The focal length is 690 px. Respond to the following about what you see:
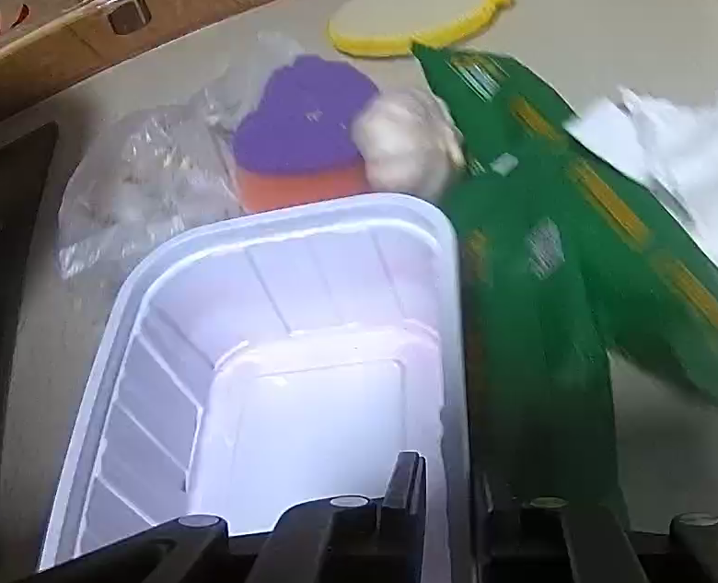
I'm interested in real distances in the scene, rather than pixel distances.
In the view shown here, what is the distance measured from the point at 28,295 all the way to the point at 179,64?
0.730 ft

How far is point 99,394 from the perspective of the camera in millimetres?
175

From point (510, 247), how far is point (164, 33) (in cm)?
39.1

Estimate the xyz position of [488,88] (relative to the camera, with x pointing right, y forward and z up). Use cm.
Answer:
(5.6, 29.5, 9.1)

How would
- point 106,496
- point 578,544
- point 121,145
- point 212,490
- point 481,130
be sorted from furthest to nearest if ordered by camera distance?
point 121,145 → point 481,130 → point 212,490 → point 106,496 → point 578,544

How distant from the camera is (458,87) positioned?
301mm

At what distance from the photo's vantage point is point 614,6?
0.39 meters

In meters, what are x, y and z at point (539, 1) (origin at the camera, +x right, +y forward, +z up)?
(0.114, 0.411, 0.192)

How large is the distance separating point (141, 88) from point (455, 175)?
0.30m

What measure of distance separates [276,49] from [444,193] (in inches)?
7.94

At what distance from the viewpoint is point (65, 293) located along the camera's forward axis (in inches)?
12.97

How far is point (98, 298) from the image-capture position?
317 millimetres

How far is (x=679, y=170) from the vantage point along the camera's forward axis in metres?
0.26

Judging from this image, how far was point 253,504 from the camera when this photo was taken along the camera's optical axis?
191 mm

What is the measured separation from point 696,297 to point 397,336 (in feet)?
0.31

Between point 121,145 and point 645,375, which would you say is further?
point 121,145

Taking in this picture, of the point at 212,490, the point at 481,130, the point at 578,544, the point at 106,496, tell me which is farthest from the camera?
the point at 481,130

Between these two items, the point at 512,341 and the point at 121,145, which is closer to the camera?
the point at 512,341

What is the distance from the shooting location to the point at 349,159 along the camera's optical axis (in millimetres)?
279

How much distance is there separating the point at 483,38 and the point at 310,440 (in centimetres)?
28.9

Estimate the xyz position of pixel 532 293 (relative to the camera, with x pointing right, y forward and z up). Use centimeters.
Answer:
(5.9, 23.0, -0.1)

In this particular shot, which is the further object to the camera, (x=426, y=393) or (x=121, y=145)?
(x=121, y=145)

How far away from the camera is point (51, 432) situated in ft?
0.88
